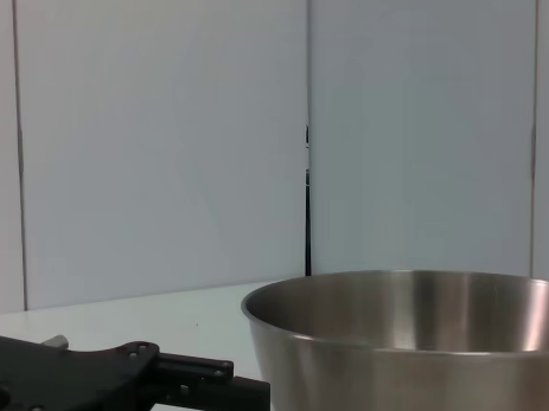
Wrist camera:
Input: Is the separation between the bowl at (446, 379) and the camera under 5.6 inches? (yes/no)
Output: no
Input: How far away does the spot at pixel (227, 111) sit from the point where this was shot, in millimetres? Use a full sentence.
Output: Seen from the camera, the spot at pixel (227, 111) lies at a depth of 971 millimetres.
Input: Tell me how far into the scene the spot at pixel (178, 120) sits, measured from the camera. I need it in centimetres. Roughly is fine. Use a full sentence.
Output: From the viewpoint of this photo, the spot at pixel (178, 120) is 93 centimetres away.
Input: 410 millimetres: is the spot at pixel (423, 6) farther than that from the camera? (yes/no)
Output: yes
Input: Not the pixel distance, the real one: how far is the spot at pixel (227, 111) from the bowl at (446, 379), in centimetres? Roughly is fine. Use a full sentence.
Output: Going straight from the spot at pixel (227, 111) to the bowl at (446, 379) covers 69 centimetres.
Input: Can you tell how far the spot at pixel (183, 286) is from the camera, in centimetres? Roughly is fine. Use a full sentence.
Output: The distance between the lens and the spot at pixel (183, 286) is 96 centimetres.
